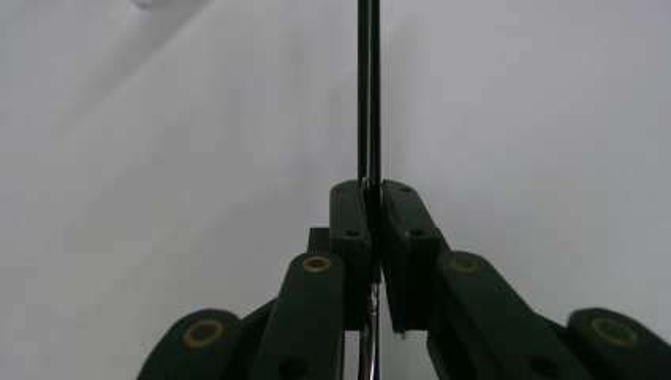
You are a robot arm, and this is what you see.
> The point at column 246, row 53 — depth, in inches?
6.1
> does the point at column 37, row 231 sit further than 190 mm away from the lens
no
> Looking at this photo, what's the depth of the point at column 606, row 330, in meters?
0.055
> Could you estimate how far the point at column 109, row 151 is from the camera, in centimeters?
14.8
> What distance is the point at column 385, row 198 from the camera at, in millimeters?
94
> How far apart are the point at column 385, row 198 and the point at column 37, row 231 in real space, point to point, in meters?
0.147
